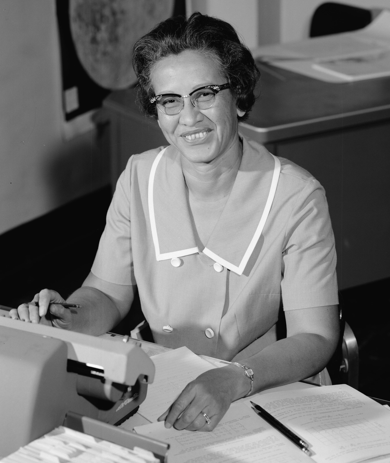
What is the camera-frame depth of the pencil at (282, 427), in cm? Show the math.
Edge pixels: (250, 402), (311, 452)
Actual size parallel to the image plane ≈ 11.3 cm
Apparent size = √((311 - 250)² + (452 - 402)²) = 79 px
Focal length ≈ 1130 px
Distance = focal length × actual size / apparent size = 1130 × 11.3 / 79 = 161.6 cm
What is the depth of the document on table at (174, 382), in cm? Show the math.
Edge pixels: (138, 411), (198, 356)
Actual size parallel to the image plane ≈ 12.5 cm
Apparent size = √((198 - 138)² + (411 - 356)²) = 81 px
Distance = focal length × actual size / apparent size = 1130 × 12.5 / 81 = 174.4 cm
